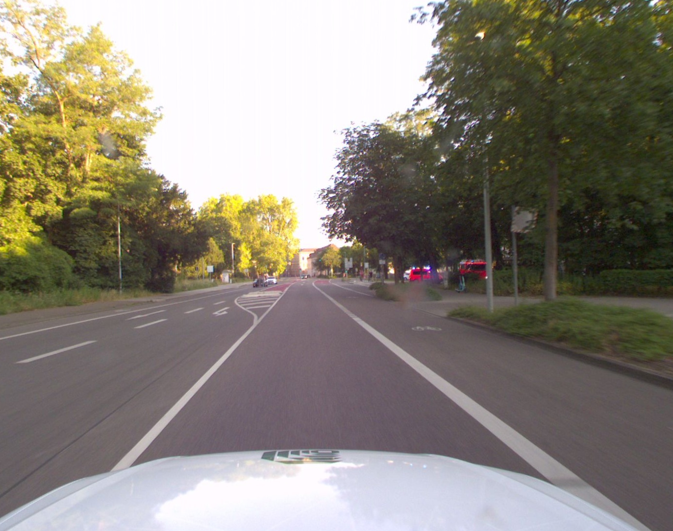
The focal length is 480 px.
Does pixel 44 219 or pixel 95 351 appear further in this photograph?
pixel 44 219

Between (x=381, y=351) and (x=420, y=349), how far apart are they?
36.1 inches

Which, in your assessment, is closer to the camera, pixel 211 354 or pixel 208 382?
pixel 208 382

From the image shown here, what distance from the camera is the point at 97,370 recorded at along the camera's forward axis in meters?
7.54

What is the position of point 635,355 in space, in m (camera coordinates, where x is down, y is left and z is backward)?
(1.42, -4.71, -8.07)

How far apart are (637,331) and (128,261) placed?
3632 cm

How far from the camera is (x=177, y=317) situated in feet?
59.1

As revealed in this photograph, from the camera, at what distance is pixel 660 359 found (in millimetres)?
7769

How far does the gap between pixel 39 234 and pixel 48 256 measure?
589 cm

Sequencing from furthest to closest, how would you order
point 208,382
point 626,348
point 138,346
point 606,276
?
point 606,276 > point 138,346 > point 626,348 > point 208,382

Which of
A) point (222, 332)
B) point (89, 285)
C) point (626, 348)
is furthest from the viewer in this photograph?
point (89, 285)

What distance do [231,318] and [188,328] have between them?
284 centimetres

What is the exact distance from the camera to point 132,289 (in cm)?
3773

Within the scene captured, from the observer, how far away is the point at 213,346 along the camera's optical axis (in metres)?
9.88

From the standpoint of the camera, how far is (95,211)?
3320 centimetres

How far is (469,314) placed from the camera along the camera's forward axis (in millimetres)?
15564

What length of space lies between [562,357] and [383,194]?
78.4ft

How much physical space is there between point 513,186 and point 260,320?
8.67 m

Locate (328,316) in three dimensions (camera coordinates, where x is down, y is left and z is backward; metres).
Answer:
(1.81, 0.39, -16.93)

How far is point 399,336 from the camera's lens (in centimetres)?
1154

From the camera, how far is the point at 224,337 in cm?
1136

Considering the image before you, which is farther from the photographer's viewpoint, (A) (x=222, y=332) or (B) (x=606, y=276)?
(B) (x=606, y=276)

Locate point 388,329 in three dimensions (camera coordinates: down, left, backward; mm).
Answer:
(1720, -1348, -13064)
